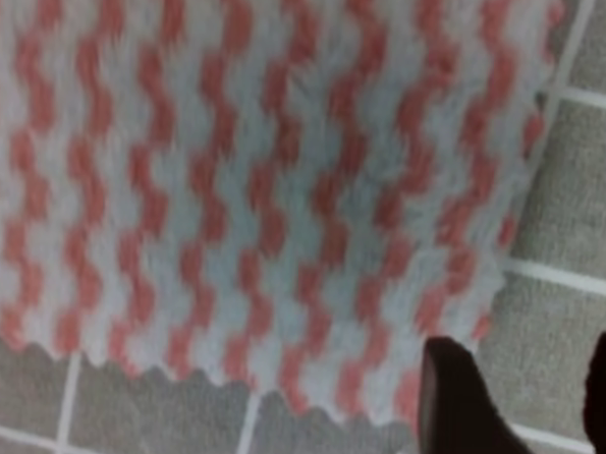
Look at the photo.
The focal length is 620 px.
Q1. How far is it from the point at column 414, row 127 over to the point at column 122, row 21? In metres, please. Roughly is fine. Number only.
A1. 0.07

Q2. Give me the depth of the point at column 122, row 21. In metres, please. Roughly is fine. Number only.
A2. 0.15

Q3. How far is the point at column 104, row 175 away from the point at column 564, row 369? In metres, please. Roughly is fine. Number only.
A3. 0.12

Q4. Depth estimate for the point at column 104, row 175, please. In metres, please. Roughly is fine. Number only.
A4. 0.16

Q5. Find the distance between the point at column 359, row 177 and the camera. In metres, please. Roughly is fine. Number only.
A5. 0.15

